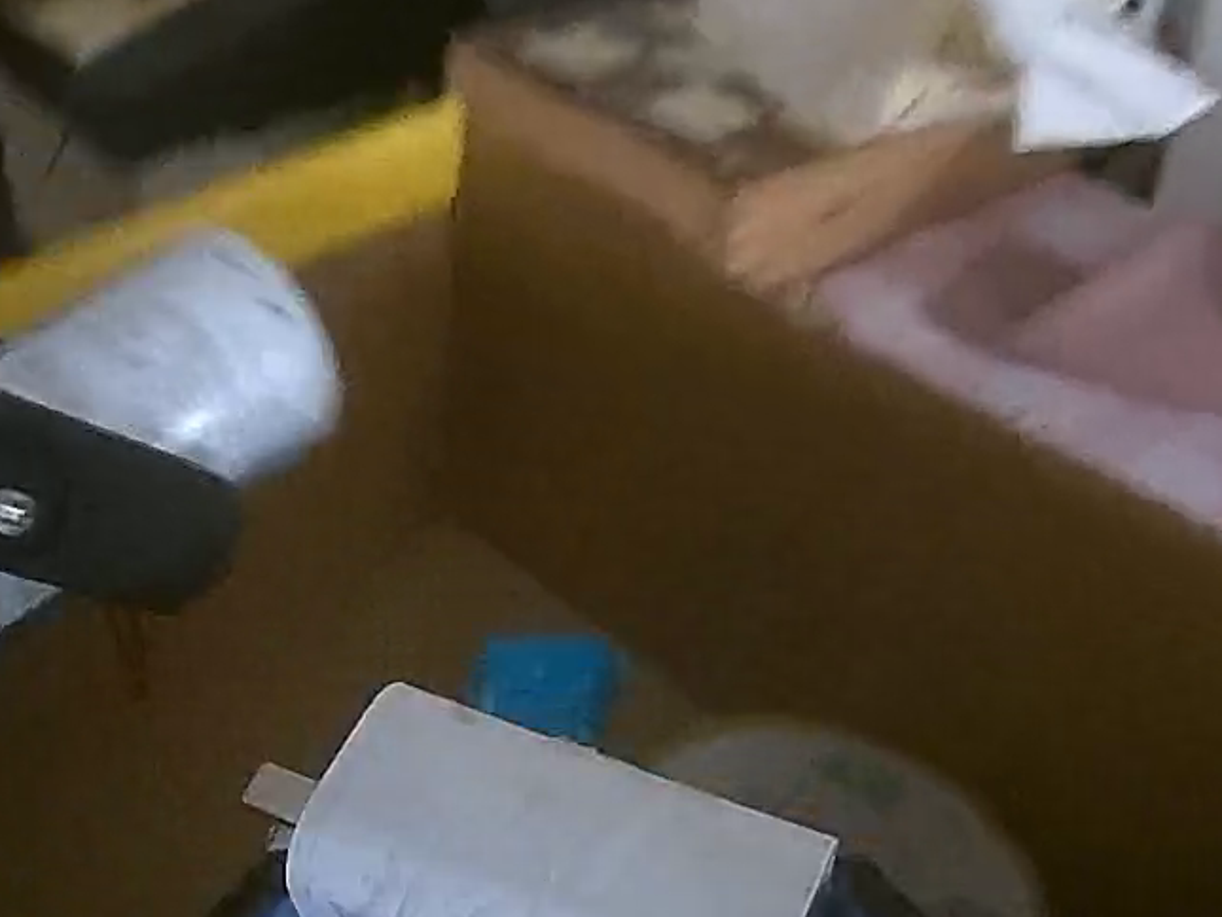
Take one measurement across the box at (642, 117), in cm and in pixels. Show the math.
Physical size ≈ 18.1 cm
Endpoints: (455, 49), (929, 223)
Size in pixels = √((929 - 455)² + (223 - 49)²) = 505 px
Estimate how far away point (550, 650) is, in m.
0.30
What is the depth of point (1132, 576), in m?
0.22
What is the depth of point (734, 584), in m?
0.29
